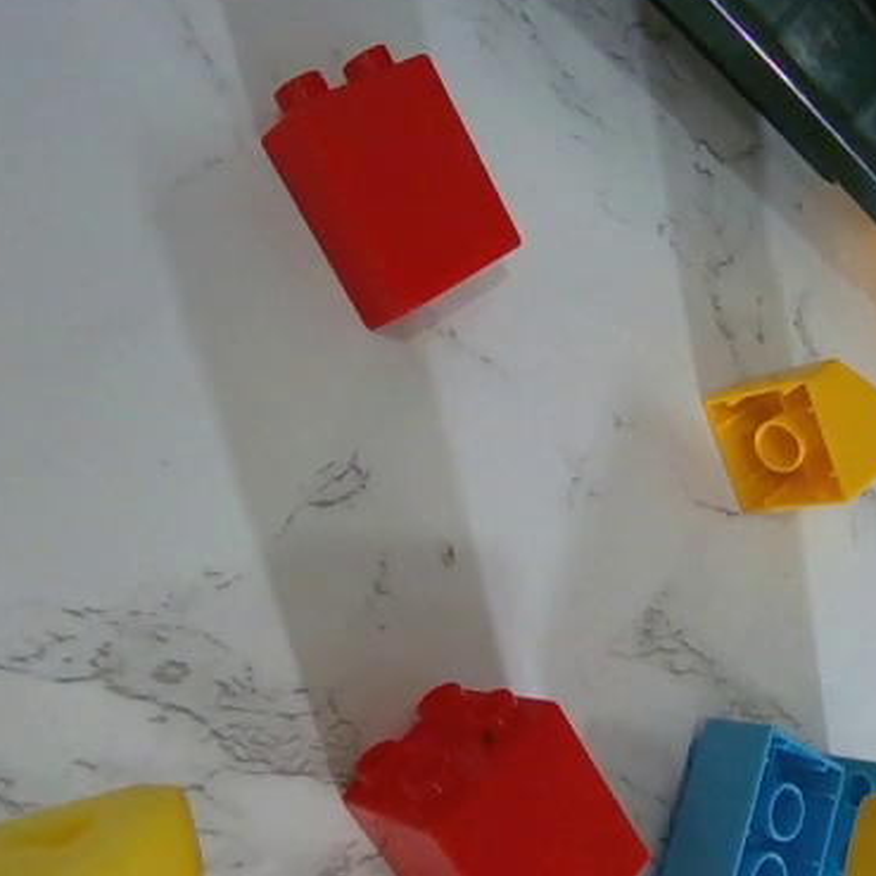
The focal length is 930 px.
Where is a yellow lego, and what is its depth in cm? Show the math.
Pixel: (805, 435)
Edges: (787, 374), (829, 502)
Size in the image = sqrt((829 - 787)^2 + (502 - 374)^2) = 135 px
True size: about 3.2 cm
Depth = focal length * true size / size in the image = 930 * 3.2 / 135 = 22.0 cm
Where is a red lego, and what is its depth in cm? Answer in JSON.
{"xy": [487, 808], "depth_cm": 15.0}
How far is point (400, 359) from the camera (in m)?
0.180
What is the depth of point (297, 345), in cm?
16.7
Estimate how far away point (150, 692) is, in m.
0.149
